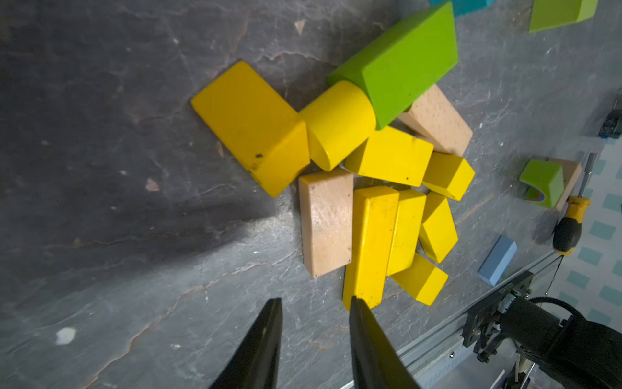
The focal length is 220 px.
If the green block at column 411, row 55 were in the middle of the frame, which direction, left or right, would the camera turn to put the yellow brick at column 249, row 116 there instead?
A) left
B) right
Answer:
A)
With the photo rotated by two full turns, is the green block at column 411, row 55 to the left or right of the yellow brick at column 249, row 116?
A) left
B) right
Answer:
B)
